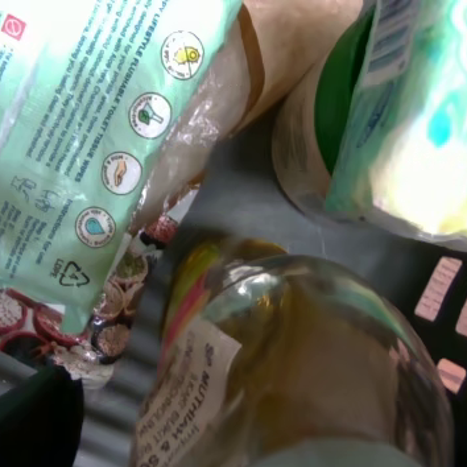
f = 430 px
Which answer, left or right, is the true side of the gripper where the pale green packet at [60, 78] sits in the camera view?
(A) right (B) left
(B) left
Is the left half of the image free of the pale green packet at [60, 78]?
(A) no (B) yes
(A) no
